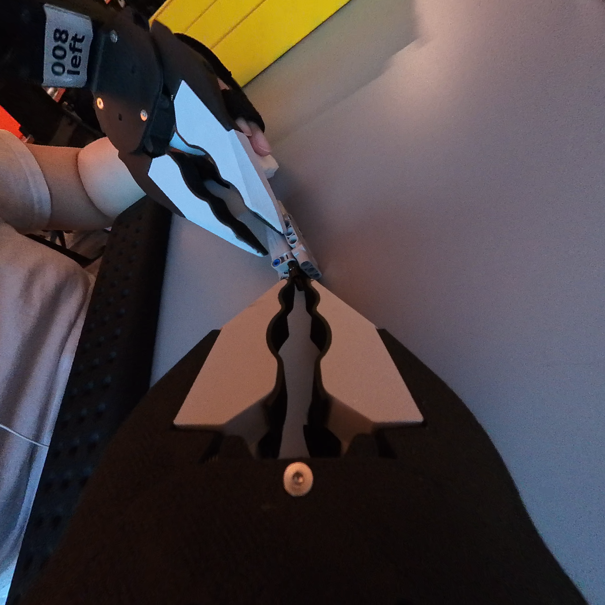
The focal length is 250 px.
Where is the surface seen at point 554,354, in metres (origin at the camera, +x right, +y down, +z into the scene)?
(0.102, 0.021, 0.103)

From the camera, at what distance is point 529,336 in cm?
10.8

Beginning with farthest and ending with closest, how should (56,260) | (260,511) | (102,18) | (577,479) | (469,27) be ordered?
1. (56,260)
2. (469,27)
3. (102,18)
4. (577,479)
5. (260,511)

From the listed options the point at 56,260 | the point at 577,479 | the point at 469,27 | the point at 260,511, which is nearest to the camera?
the point at 260,511

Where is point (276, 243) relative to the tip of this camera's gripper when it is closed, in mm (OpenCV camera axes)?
(-16, -26, 16)

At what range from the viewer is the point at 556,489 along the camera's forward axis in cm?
9.0

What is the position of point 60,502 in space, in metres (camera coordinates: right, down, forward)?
(-0.172, 0.142, 0.180)

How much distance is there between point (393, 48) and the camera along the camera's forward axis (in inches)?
8.77

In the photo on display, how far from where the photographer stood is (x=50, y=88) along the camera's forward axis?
217.5 centimetres

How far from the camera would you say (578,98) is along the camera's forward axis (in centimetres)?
13.4

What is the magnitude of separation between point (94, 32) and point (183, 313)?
0.188m

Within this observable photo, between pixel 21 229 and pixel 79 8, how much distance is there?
0.281 metres

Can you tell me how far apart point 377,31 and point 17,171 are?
0.409 meters

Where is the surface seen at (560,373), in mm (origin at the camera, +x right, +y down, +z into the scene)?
(101, 28, 100)

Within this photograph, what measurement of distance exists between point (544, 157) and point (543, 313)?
0.086 meters

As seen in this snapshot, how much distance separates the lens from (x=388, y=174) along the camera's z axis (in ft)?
0.577

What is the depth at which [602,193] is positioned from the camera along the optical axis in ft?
0.375

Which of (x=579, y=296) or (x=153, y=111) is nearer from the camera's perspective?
(x=579, y=296)

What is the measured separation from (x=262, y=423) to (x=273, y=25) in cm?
42.1

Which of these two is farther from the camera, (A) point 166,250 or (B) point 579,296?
(A) point 166,250

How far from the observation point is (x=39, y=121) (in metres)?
1.657

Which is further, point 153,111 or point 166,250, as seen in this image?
point 166,250

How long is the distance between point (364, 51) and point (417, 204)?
198mm

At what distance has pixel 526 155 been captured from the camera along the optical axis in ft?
0.447

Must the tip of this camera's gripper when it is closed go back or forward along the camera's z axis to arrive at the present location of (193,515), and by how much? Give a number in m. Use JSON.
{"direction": "back", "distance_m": 0.108}

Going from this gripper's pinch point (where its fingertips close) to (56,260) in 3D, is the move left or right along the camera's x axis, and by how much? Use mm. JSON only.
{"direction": "left", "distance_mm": 270}

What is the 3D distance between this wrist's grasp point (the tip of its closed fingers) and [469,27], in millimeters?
231
